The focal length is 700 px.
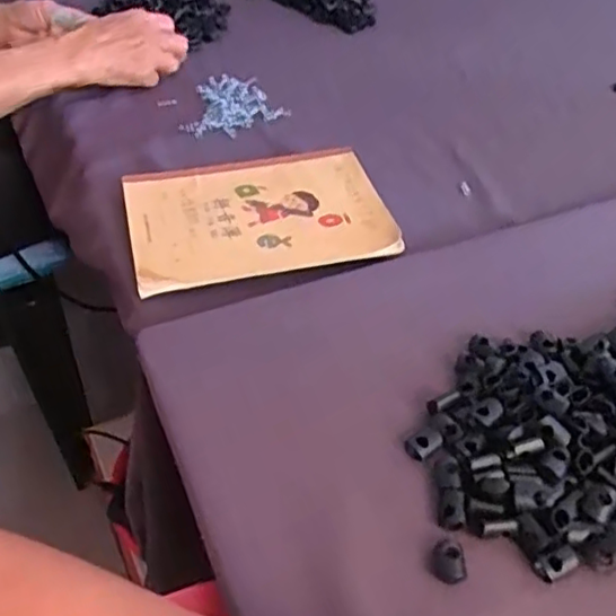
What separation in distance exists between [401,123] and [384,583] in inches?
22.62

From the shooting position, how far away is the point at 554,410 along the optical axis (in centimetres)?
41.5

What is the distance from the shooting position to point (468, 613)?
35.3cm

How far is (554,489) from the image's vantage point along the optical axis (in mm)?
387

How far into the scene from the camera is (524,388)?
42.8 cm

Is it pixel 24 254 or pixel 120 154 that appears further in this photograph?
pixel 24 254

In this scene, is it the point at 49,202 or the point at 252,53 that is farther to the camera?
the point at 252,53

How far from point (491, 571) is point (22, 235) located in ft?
2.058

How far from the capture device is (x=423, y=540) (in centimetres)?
37.7

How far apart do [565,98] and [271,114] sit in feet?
1.088

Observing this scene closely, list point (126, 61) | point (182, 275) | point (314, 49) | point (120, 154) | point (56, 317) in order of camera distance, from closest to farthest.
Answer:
point (182, 275)
point (120, 154)
point (126, 61)
point (56, 317)
point (314, 49)

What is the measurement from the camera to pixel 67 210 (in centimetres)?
67.4

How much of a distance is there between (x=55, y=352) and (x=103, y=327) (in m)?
0.124

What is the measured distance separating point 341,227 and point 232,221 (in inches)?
3.52

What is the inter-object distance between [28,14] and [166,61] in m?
0.166

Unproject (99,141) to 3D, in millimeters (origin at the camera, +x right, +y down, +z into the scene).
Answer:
(-201, -160, 660)

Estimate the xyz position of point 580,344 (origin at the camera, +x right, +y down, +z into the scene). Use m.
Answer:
(0.178, 0.024, 0.469)

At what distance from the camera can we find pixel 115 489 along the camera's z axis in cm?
76.9

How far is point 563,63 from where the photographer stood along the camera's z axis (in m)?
0.858

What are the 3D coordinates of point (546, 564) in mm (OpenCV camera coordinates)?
(122, 131, 365)

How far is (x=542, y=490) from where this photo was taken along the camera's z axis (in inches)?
15.17

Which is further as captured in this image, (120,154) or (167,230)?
(120,154)

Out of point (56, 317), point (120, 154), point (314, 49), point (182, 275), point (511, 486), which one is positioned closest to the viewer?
point (511, 486)
